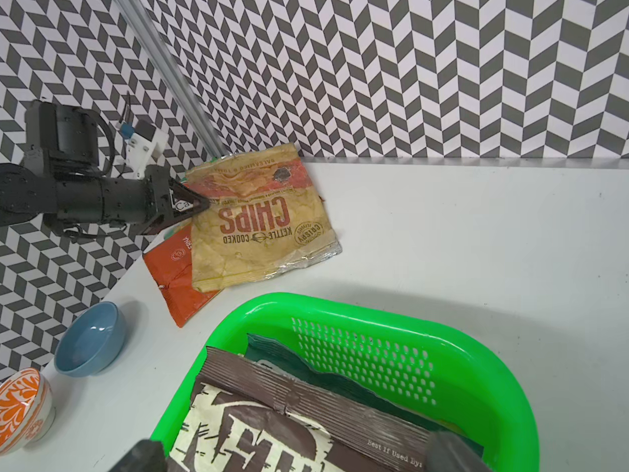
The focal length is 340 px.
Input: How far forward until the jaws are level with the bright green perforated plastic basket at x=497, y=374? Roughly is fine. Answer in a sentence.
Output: Moving straight along its axis, the tool tip reaches the level of the bright green perforated plastic basket at x=497, y=374 after 10 centimeters.
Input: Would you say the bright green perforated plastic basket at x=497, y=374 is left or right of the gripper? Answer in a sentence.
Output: To grasp the bright green perforated plastic basket at x=497, y=374, the jaws have to slide right.
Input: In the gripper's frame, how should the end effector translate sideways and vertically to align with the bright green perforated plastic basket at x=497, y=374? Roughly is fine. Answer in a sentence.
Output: To line the gripper up with the bright green perforated plastic basket at x=497, y=374 in its own frame, it should move 14 centimeters to the right and 7 centimeters down.
